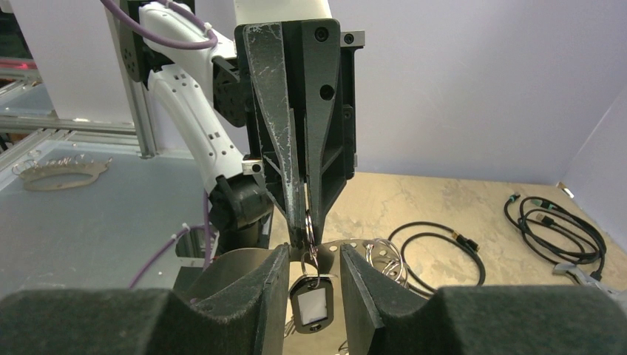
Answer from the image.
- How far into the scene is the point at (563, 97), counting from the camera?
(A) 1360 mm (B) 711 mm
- B
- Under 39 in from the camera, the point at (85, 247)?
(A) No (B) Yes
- B
